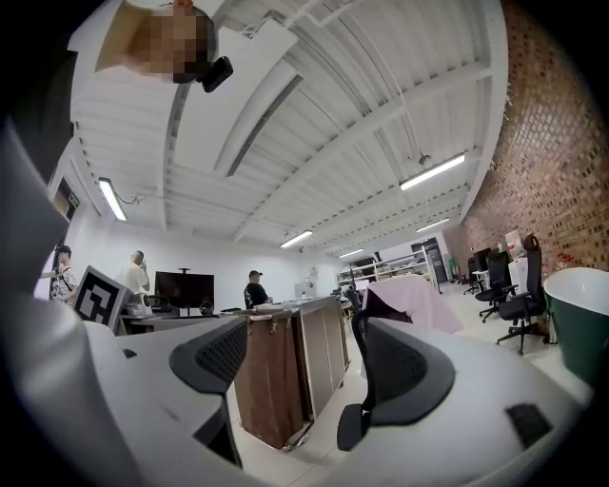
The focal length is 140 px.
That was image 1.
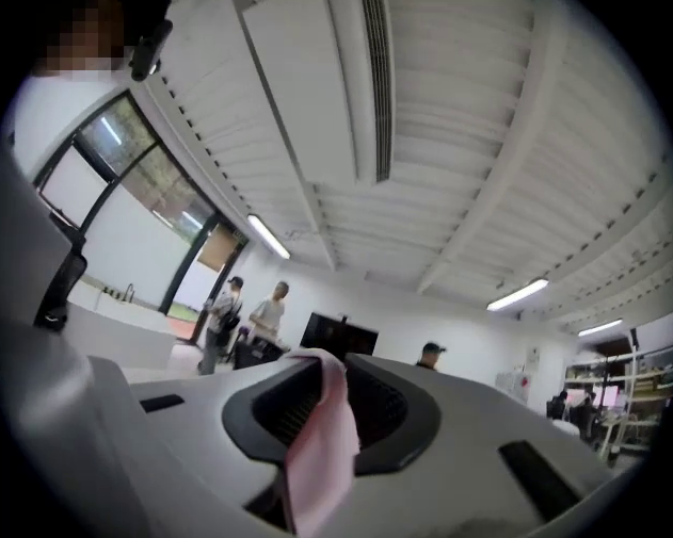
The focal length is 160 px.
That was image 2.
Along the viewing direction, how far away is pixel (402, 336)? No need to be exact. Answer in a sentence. Its depth is about 2.8 m.
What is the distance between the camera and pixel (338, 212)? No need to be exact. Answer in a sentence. Pixel (338, 212) sits about 2.1 m away.
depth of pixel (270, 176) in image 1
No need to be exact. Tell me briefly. Estimated at 2.1 m.
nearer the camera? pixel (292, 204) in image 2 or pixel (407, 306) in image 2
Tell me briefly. Looks like pixel (292, 204) in image 2.
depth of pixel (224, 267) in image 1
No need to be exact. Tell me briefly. Maybe 3.5 m.
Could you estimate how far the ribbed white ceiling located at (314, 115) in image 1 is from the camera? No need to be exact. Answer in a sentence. It's 1.3 m away.
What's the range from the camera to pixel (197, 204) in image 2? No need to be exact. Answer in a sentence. It's about 2.5 m away.
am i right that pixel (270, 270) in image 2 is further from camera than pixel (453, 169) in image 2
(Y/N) Y
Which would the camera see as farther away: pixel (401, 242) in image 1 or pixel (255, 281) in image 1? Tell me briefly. Probably pixel (401, 242) in image 1.
